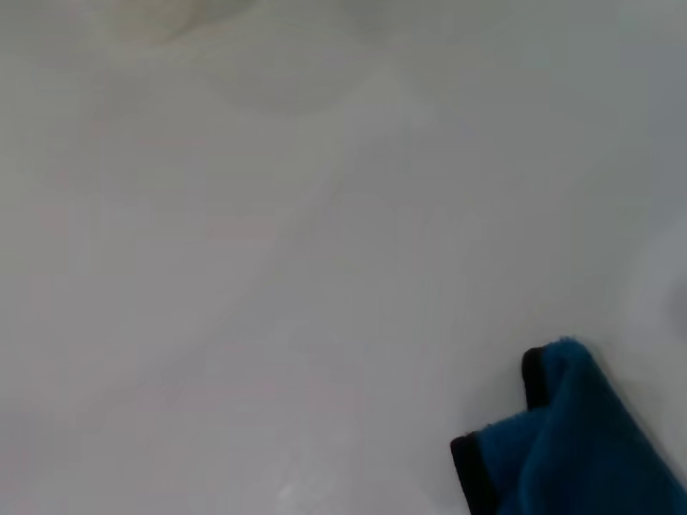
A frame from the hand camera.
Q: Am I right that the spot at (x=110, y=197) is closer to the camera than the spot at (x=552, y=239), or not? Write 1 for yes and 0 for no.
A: 0
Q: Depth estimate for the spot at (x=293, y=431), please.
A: I'd say 0.236 m.
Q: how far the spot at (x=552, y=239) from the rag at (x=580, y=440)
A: Around 0.069 m, point to point.
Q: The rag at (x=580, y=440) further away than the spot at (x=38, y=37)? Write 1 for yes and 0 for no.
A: 0
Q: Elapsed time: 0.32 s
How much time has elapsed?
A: The elapsed time is 0.32 s.
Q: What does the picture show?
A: It shows a blue cloth with black trim on a pale, mostly empty surface.
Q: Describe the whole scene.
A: A pale, smooth, slightly glossy surface fills most of the view. A folded blue cloth with black edging lies in the lower right corner. A blurry pale beige shape shows at the top left edge.
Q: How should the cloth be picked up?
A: Pinch a raised fold and lift.
